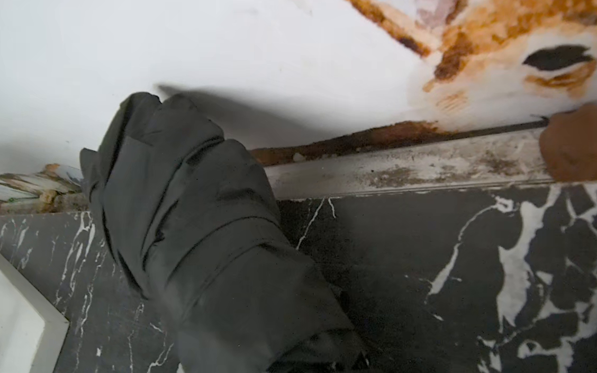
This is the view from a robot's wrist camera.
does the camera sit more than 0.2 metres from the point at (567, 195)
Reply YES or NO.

NO

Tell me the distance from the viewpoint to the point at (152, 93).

Approximately 0.182 metres

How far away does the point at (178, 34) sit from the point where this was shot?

Approximately 0.138 metres

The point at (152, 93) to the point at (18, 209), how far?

Approximately 0.410 metres

